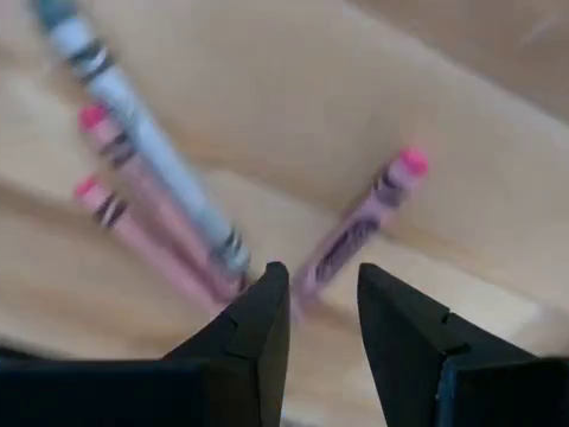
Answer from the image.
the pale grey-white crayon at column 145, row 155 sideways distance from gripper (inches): 2 to the left
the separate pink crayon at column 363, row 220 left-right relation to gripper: right
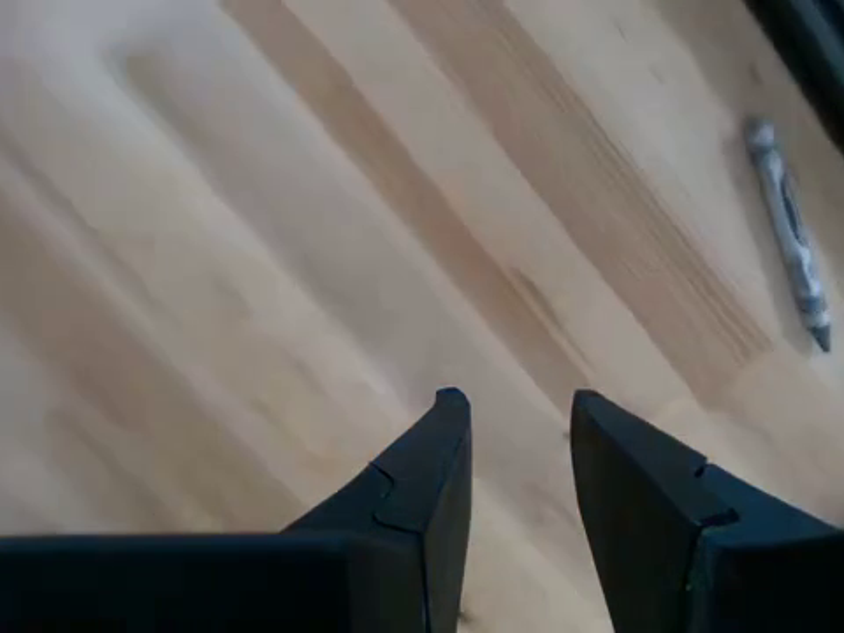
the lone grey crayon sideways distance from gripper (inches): 4 to the right
